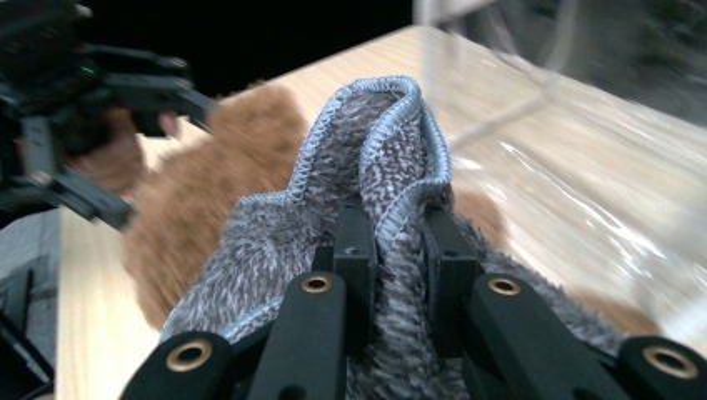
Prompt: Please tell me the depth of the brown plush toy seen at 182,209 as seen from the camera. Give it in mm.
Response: 177 mm.

